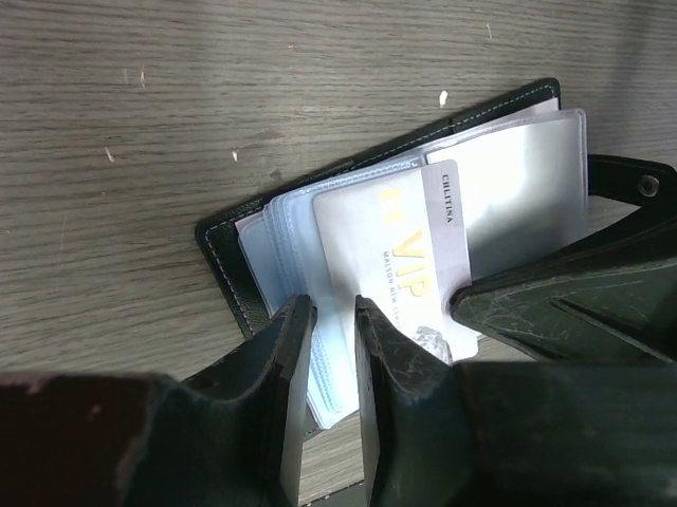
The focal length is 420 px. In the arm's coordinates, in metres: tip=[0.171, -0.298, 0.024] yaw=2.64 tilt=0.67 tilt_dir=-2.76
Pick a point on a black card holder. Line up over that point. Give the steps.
Black card holder: at (215, 231)
Spot straight below the gripper: (326, 303)
Error right in the image ≈ -0.035 m
Error up in the image ≈ 0.031 m
Image right, in the arm's axes = (cos(yaw), sin(yaw)) = (cos(2.64), sin(2.64)) = (-0.877, 0.481)
Image up, in the arm's axes = (-sin(yaw), cos(yaw)) = (-0.481, -0.877)
Move = error right * image right + error up * image up = -0.035 * (-0.877, 0.481) + 0.031 * (-0.481, -0.877) = (0.016, -0.044) m
Goal = tip + move = (0.171, -0.298) + (0.016, -0.044) = (0.187, -0.342) m
Distance to move = sqrt(0.016^2 + (-0.044)^2) = 0.047 m
Lined up to begin with (within 0.02 m)? 0.047 >= 0.02, so no
